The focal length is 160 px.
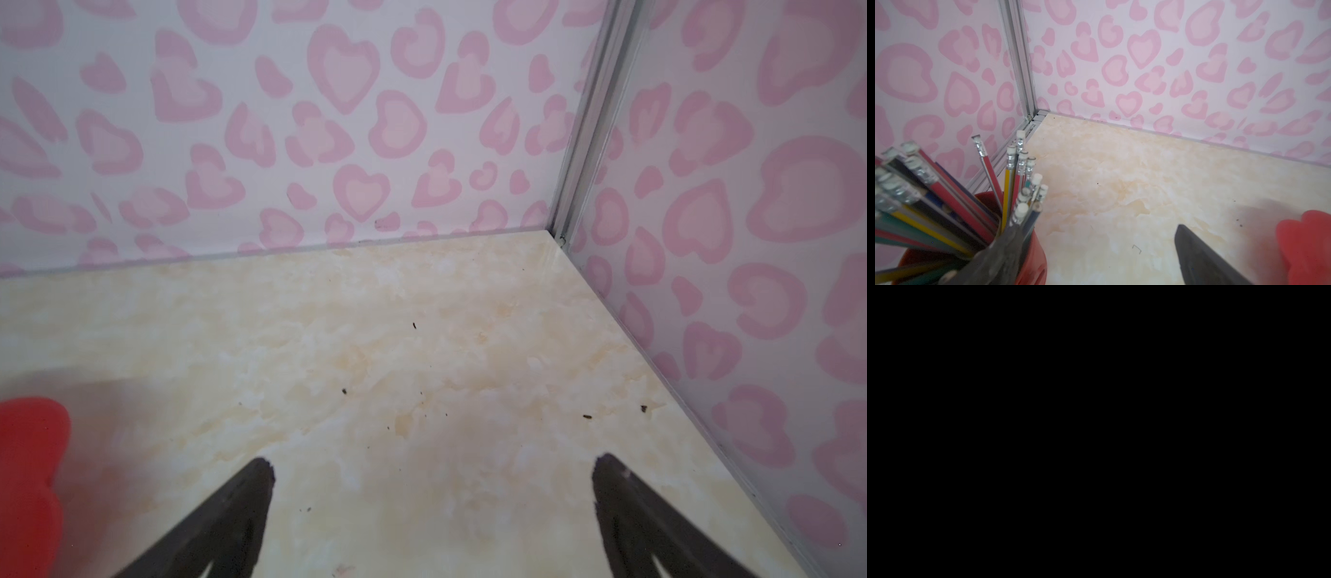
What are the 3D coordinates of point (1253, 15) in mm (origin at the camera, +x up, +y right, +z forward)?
(227, 297, 304)

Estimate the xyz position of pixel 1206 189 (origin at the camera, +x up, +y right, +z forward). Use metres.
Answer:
(-0.093, 0.229, 0.334)

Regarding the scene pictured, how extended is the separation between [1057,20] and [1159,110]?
32.5 cm

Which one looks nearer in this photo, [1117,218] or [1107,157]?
[1117,218]

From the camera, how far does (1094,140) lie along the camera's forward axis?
1.340ft

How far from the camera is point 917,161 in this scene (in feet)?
0.326

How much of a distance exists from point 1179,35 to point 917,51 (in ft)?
1.489

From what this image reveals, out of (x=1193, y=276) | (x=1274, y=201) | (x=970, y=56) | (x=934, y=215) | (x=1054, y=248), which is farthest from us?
(x=1274, y=201)

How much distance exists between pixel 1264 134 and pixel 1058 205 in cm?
56.2

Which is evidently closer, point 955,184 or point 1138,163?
point 955,184

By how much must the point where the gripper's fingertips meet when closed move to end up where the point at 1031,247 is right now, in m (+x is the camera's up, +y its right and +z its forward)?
(-0.033, -0.055, 0.041)

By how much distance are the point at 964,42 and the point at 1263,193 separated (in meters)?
0.652

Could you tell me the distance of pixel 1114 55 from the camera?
385 millimetres

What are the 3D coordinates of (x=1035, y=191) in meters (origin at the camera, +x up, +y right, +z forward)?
(-0.032, -0.044, 0.114)

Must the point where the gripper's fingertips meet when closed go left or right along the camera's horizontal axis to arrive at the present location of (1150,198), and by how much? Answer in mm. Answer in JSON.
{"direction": "right", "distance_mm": 103}

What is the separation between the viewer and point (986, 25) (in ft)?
1.041

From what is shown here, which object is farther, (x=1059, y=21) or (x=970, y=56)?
(x=1059, y=21)

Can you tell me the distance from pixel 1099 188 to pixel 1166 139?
24.6cm

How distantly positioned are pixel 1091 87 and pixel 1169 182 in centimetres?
29.8

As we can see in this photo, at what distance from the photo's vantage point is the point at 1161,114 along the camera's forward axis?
454 mm

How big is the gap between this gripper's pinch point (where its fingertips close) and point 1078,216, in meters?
0.190

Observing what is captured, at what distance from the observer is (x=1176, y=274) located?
22.6cm

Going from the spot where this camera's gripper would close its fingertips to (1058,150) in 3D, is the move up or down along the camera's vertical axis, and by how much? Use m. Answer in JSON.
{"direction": "up", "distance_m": 0.034}

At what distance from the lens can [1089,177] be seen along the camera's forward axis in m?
0.329

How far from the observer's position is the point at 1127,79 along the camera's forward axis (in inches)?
16.23

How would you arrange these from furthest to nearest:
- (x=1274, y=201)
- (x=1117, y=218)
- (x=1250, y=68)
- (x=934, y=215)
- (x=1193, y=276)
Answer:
(x=1250, y=68) > (x=1274, y=201) > (x=1117, y=218) > (x=934, y=215) > (x=1193, y=276)

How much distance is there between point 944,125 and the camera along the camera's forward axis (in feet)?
0.893
